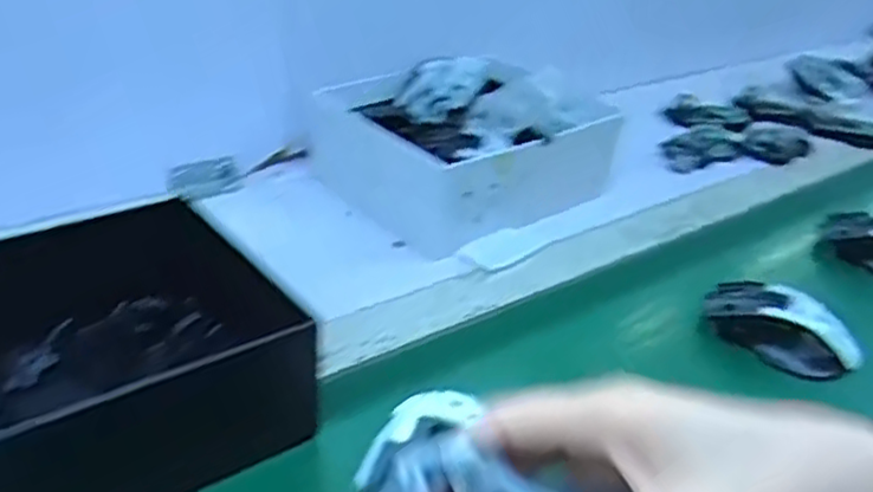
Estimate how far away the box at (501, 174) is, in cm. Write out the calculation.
Edge pixels: (326, 186), (616, 109)
Real size ≈ 28.8 cm
Size in pixels = sqrt((616 - 326)^2 + (186 - 109)^2) = 300 px
Focal length ≈ 810 px
Distance = focal length * real size / size in pixels = 810 * 28.8 / 300 = 77.8 cm
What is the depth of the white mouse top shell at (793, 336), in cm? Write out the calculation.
Edge pixels: (710, 291), (861, 366)
Real size ≈ 12.7 cm
Size in pixels = sqrt((861 - 710)^2 + (366 - 291)^2) = 169 px
Distance = focal length * real size / size in pixels = 810 * 12.7 / 169 = 60.9 cm
